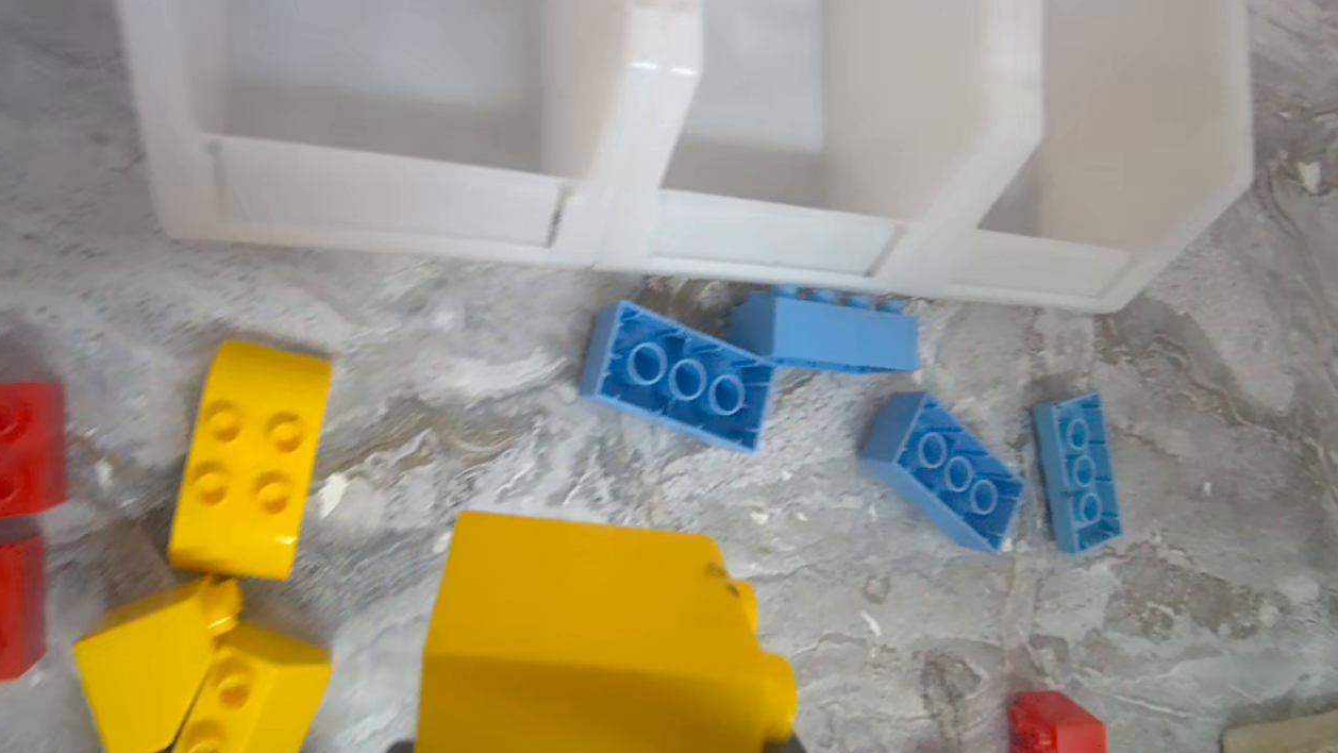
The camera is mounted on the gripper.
Q: Which way should a wrist camera swing, right or left, to re-center its view from the yellow brick at pixel x=611, y=700 to the blue lego at pixel x=922, y=451?
A: right
Q: If a scanner bar swept this photo starting at its right side, which would it pass over later, the yellow brick at pixel x=611, y=700 or the blue lego at pixel x=922, y=451?
A: the yellow brick
Q: Which would a lidar pulse from the camera bounce back from later: the yellow brick at pixel x=611, y=700 or the blue lego at pixel x=922, y=451?
A: the blue lego
